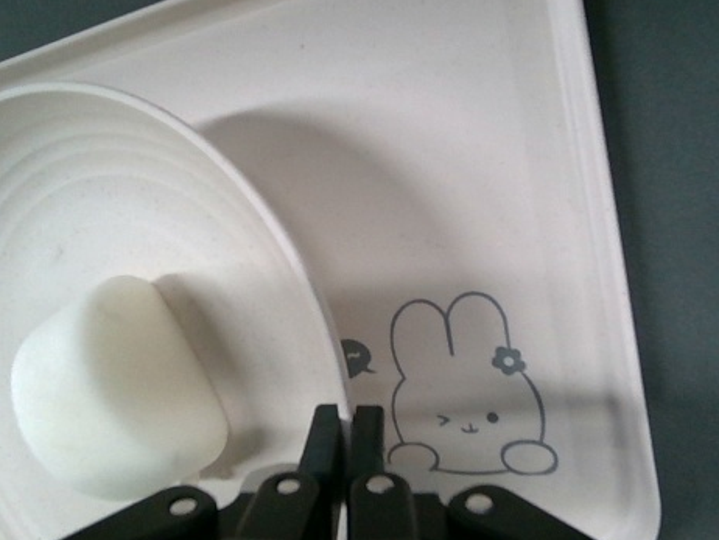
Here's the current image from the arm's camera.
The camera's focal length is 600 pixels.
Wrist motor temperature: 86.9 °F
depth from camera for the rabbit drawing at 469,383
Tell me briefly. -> The rabbit drawing at 469,383 has a depth from the camera of 8.1 inches.
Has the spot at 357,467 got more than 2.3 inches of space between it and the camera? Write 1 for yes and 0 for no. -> 1
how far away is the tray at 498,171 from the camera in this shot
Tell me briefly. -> Seen from the camera, the tray at 498,171 lies at a depth of 7.6 inches.
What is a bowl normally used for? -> It is normally used for holding food.
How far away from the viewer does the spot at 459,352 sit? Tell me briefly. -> The spot at 459,352 is at a depth of 8.1 inches.
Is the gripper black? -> Yes, it's black.
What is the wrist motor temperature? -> The wrist motor temperature is 86.9 °F.
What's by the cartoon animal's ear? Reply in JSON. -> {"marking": "flower"}
